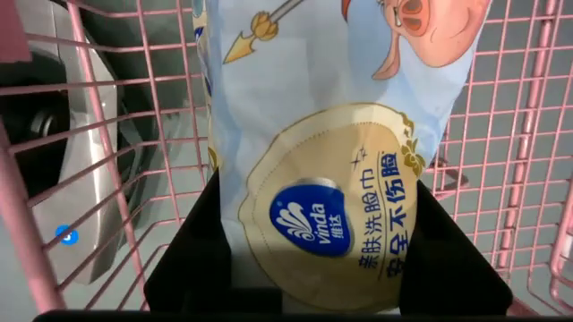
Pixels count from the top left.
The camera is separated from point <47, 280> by 12.0 centimeters.
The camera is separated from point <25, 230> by 11.2 centimeters.
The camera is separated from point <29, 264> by 11.5 centimeters.
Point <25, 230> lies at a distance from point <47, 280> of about 2.4 centimeters.
